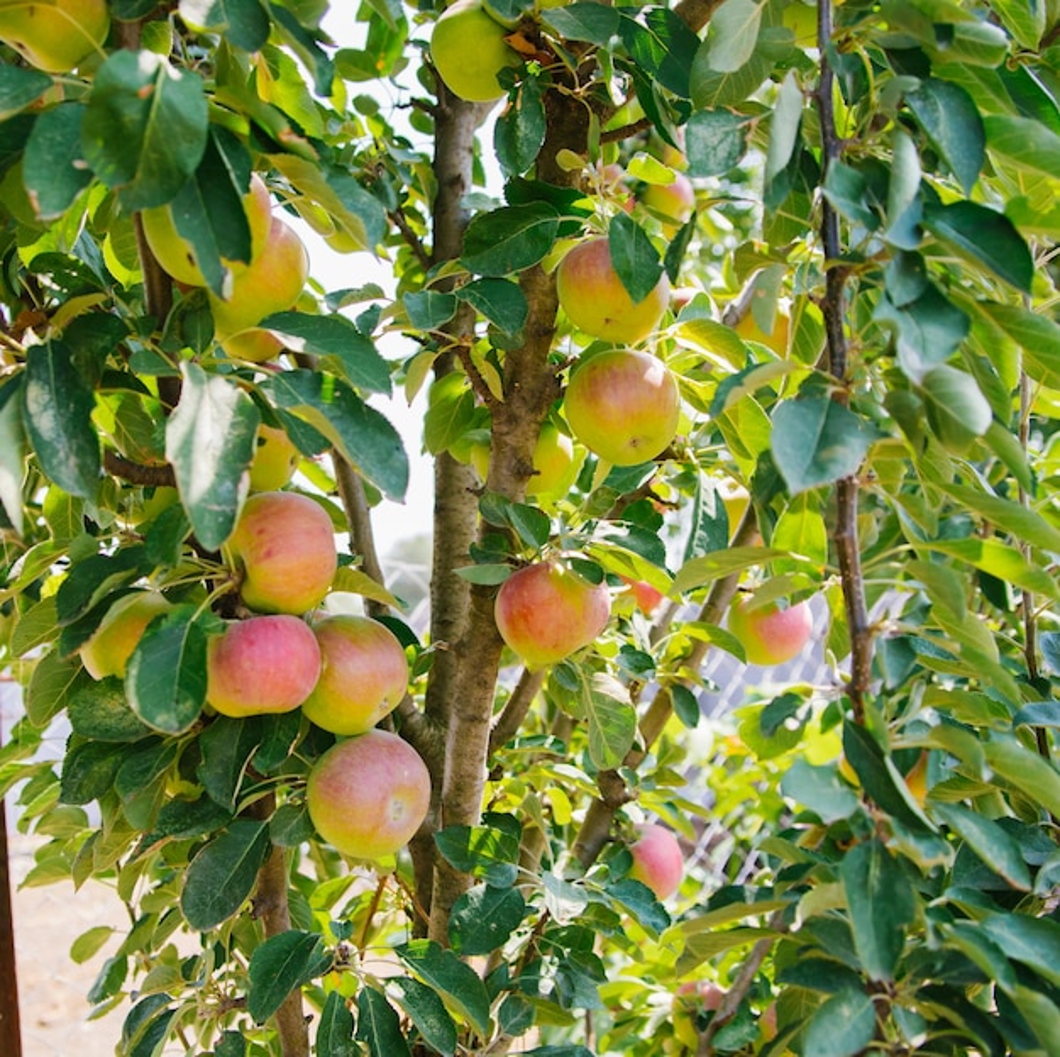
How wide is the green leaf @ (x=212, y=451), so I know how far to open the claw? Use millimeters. 41 millimeters
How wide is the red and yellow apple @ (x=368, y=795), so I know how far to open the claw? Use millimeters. 72 millimeters
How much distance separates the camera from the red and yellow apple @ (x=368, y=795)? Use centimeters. 99.5 centimeters
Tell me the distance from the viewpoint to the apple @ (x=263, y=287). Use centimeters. 92.7 centimeters
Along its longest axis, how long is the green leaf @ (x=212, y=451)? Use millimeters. 82 millimeters
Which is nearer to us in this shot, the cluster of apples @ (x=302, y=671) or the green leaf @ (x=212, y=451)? the green leaf
